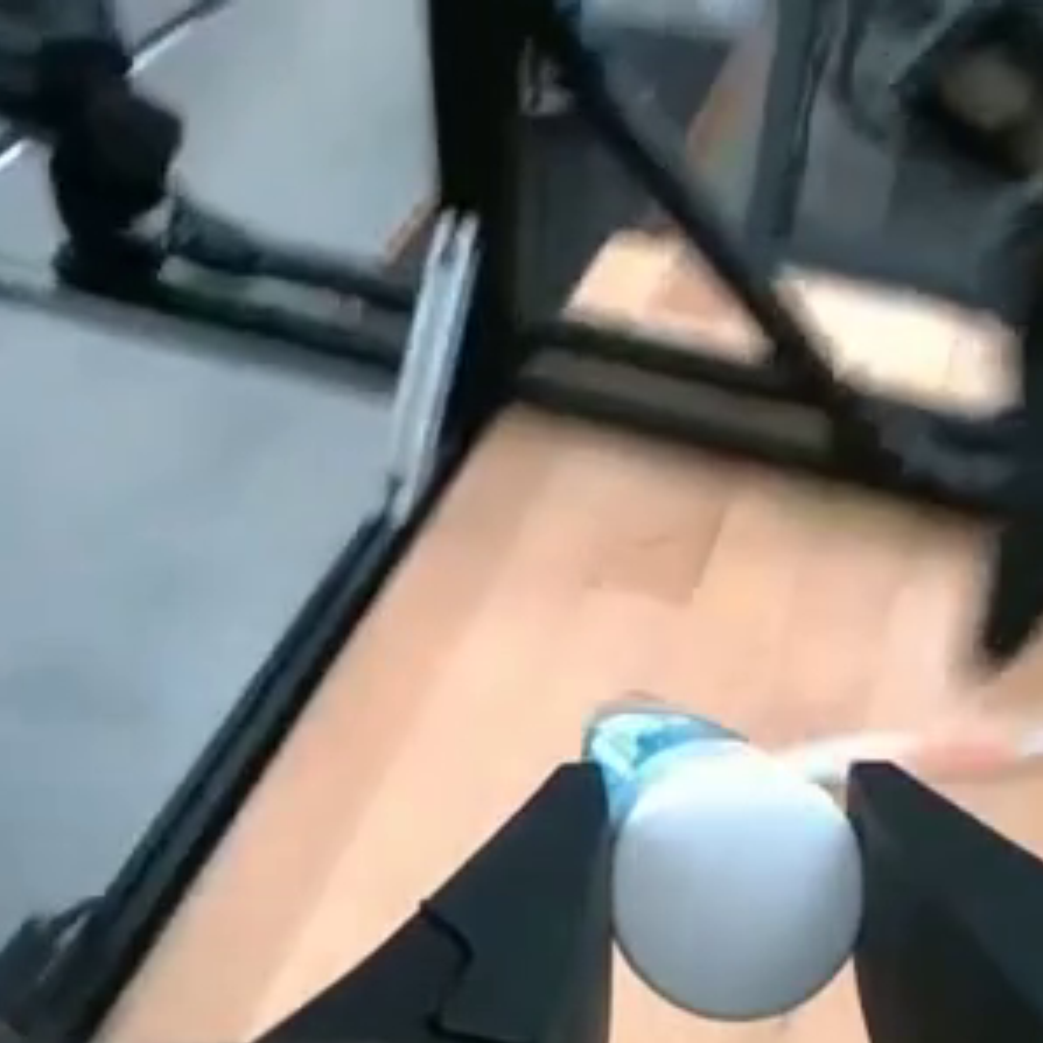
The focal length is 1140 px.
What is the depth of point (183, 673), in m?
1.54
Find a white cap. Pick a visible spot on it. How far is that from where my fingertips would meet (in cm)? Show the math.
Where the fingertips would meet: at (742, 816), depth ≈ 10.9 cm
White cap: at (733, 845), depth ≈ 9.5 cm
Forward = object depth - fingertip depth = 9.5 - 10.9 = -1.4 cm
Right of the fingertips ≈ -0.2 cm
Down from the fingertips ≈ 0.0 cm
Total distance = √(forward² + right² + down²) = √((-1.4)² + (-0.2)² + 0.0²) = 1.4 cm
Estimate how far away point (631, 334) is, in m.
0.66
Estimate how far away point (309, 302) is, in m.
0.67
